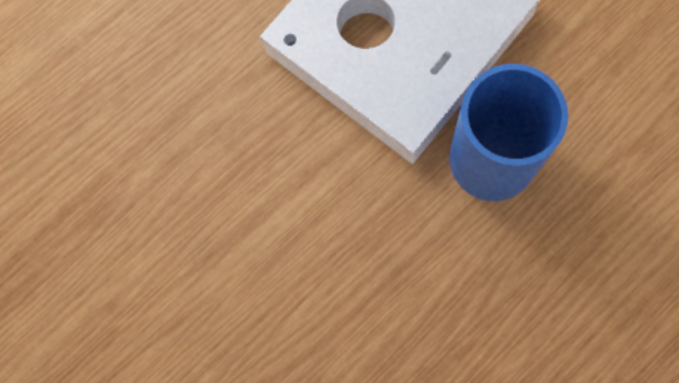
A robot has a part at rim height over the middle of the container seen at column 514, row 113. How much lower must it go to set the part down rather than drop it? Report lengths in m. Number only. 0.114
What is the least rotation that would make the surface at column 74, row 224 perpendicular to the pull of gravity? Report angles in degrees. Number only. 0
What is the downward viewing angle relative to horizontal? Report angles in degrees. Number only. 76
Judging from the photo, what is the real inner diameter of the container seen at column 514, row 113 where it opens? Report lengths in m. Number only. 0.067
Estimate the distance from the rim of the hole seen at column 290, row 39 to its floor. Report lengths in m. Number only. 0.017
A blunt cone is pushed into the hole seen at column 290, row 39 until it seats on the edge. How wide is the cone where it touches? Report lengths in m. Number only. 0.011
